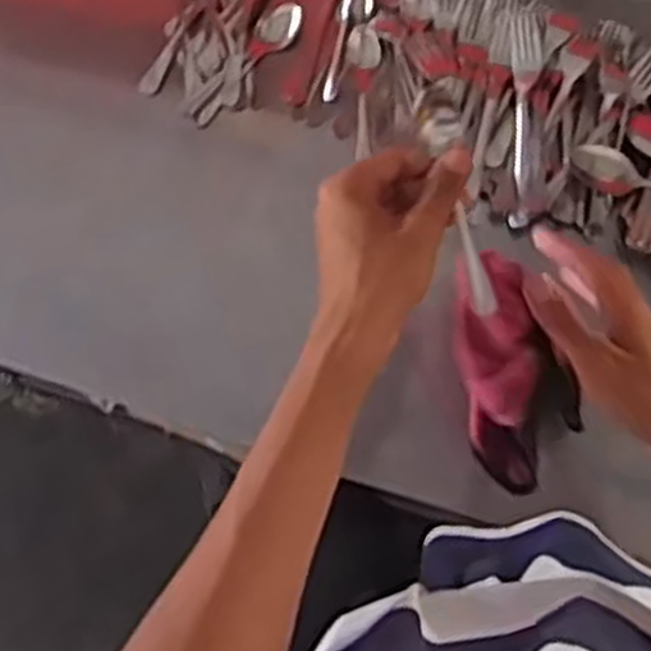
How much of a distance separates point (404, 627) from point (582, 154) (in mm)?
408

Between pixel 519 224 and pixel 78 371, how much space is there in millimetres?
384

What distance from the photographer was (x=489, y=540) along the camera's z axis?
684 millimetres

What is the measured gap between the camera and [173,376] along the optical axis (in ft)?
2.704

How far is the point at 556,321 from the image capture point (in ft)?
1.799

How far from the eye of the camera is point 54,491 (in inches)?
62.27

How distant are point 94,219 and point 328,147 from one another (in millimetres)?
210

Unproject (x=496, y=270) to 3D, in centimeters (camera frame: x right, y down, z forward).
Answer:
(11.8, -4.0, 66.3)

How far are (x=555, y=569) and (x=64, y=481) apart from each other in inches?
43.35

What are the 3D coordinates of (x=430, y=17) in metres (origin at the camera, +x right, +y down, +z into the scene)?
(0.094, -0.275, 0.821)

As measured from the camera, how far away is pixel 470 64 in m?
0.801

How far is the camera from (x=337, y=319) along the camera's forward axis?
0.485 metres

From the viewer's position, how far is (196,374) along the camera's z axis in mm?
823

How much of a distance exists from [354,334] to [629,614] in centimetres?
20.3

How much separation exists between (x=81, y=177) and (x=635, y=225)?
0.464 metres

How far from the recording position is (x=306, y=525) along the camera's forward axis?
487 millimetres

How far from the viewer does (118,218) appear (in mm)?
816

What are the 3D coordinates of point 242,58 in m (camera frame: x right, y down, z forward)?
(-0.074, -0.238, 0.825)
